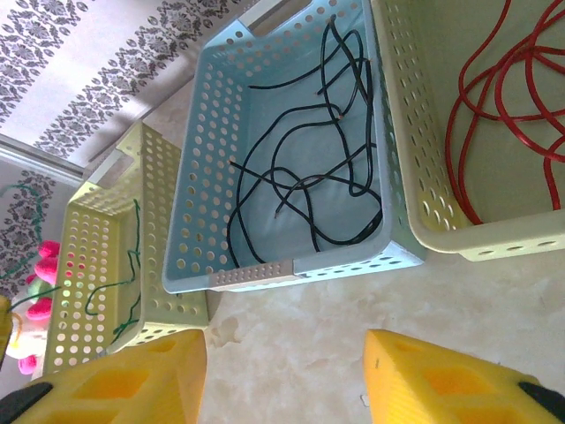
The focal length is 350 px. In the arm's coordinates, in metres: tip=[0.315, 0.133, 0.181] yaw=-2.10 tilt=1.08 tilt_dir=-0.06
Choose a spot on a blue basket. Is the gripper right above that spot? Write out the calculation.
Blue basket: pixel (232, 114)
Going straight down, the gripper lands at: (463, 367)
Gap right in the picture ~ -0.185 m
Gap up in the picture ~ 0.282 m
Picture right, in the arm's axes = (cos(yaw), sin(yaw)) = (cos(-2.10), sin(-2.10)) = (-0.505, -0.863)
Picture up, in the arm's axes = (-sin(yaw), cos(yaw)) = (0.863, -0.505)
Move = gap right * picture right + gap up * picture up = -0.185 * (-0.505, -0.863) + 0.282 * (0.863, -0.505) = (0.337, 0.017) m
Target = tip + move = (0.315, 0.133) + (0.337, 0.017) = (0.652, 0.150) m
Distance to move = sqrt(0.337**2 + 0.017**2) = 0.337 m
Lined up (within 0.02 m)? 0.337 >= 0.02, so no
